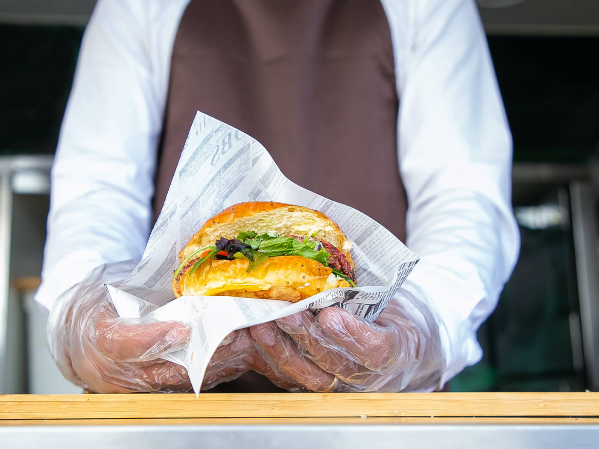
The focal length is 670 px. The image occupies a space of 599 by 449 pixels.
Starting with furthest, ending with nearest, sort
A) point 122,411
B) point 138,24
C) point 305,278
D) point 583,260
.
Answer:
point 583,260 > point 138,24 > point 305,278 > point 122,411

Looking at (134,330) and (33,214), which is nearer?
(134,330)

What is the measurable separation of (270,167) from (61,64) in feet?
7.69

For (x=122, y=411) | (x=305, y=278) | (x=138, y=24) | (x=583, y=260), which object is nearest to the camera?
(x=122, y=411)

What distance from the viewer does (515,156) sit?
118 inches

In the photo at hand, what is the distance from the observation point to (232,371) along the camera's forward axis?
2.40ft

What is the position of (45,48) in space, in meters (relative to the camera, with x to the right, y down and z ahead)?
(-1.09, -0.76, 2.82)

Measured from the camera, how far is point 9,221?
235 centimetres

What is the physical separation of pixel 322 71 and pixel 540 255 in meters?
1.83

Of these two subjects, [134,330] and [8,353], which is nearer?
[134,330]

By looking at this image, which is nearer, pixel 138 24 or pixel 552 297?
pixel 138 24

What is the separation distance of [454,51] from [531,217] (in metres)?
1.79

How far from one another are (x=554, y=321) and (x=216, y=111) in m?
2.05

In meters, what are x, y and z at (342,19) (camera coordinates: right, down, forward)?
(0.08, -0.39, 1.27)

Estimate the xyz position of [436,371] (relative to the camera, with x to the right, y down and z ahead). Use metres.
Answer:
(0.17, 0.18, 0.83)

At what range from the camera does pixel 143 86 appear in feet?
3.92

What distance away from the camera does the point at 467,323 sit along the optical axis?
3.04 feet

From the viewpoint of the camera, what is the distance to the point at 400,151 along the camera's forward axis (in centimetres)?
122

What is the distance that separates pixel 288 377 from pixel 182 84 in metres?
0.69

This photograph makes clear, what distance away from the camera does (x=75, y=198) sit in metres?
1.05

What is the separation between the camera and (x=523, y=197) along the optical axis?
2.88m

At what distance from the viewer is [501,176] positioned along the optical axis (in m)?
1.10

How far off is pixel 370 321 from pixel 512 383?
2.25 metres
